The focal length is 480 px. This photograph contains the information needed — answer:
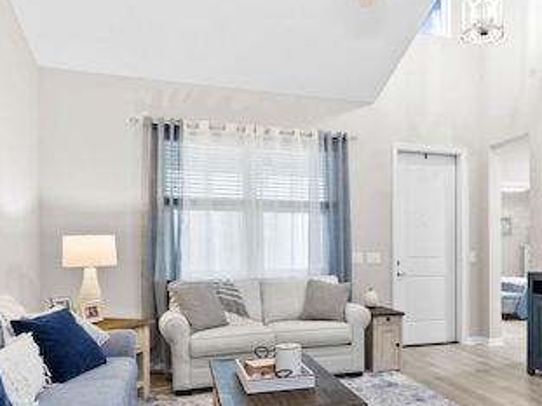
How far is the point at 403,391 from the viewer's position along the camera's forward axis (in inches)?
142

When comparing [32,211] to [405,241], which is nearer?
[32,211]

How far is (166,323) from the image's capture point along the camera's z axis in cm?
396

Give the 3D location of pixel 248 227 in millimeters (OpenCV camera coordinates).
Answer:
(-189, 258, 4842)

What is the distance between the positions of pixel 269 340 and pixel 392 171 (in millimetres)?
2414

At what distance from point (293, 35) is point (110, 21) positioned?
1467 millimetres

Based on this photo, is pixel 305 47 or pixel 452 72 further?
pixel 452 72

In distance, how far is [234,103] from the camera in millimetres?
5021

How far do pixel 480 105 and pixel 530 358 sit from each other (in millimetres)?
3010

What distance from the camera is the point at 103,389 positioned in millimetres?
2445

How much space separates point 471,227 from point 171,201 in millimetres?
3310

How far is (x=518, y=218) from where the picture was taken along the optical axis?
965cm

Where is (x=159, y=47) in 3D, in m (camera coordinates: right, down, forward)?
(-0.91, -1.31, 4.56)

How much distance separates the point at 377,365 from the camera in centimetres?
426

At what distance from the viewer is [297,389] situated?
2.27 meters

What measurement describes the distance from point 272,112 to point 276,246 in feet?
4.47

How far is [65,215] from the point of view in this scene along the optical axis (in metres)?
4.68

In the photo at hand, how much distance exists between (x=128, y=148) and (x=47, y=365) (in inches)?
98.5

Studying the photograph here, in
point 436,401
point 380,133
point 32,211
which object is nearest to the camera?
point 436,401

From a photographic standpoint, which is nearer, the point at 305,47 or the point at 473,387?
the point at 473,387

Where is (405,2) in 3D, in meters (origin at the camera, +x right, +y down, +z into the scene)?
(1.12, -1.62, 4.03)

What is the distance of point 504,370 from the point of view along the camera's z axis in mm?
4116

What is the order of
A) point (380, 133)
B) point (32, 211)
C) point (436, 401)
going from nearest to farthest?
point (436, 401) → point (32, 211) → point (380, 133)
